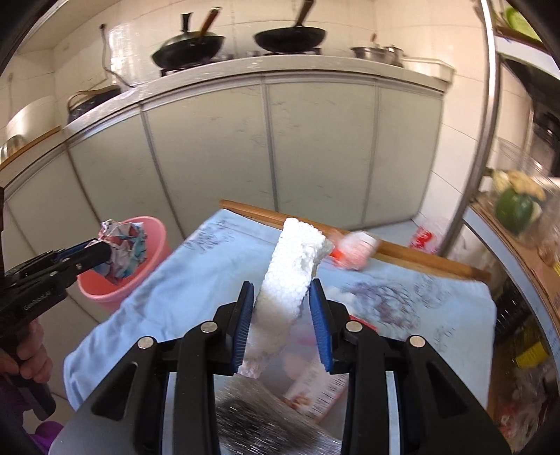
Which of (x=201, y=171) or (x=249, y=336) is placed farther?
(x=201, y=171)

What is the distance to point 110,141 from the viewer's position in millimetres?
524

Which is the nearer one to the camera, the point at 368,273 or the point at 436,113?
the point at 368,273

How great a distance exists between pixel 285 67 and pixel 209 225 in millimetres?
515

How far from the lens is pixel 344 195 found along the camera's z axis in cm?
85.9

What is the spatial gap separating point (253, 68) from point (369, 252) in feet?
1.92

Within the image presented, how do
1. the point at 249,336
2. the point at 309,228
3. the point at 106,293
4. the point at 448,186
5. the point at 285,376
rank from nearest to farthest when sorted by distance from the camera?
the point at 249,336 < the point at 309,228 < the point at 285,376 < the point at 106,293 < the point at 448,186

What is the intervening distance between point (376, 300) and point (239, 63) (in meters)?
0.66

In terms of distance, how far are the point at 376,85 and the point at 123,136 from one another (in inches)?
35.07

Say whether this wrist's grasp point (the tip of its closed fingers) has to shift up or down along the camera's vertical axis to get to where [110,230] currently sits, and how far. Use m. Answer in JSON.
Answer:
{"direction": "up", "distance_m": 0.038}

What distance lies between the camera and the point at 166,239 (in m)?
0.36

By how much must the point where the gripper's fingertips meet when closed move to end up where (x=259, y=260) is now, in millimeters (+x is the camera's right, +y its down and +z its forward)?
(-32, 6, 183)

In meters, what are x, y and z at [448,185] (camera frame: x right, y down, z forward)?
(0.779, -0.214, 0.761)

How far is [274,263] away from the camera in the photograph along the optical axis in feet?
0.43

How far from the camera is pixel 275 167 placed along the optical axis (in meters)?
0.73

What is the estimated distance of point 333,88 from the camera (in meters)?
0.57

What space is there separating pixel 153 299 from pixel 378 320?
1.006 feet

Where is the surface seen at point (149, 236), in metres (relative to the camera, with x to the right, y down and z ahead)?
(-0.302, 0.012, 0.430)

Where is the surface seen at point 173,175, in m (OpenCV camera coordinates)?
(-0.375, -0.197, 0.672)

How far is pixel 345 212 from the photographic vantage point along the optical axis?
92.2 cm

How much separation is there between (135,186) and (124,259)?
25.52 inches

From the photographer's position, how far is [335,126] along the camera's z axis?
664mm

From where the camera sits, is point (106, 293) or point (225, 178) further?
point (225, 178)

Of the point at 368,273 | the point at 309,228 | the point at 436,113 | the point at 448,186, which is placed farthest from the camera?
the point at 448,186

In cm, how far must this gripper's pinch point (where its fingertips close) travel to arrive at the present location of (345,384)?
12.4

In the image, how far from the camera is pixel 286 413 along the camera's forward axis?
0.14 metres

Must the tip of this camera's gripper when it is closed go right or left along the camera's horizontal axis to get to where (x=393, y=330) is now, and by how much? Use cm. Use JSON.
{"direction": "right", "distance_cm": 13.4}
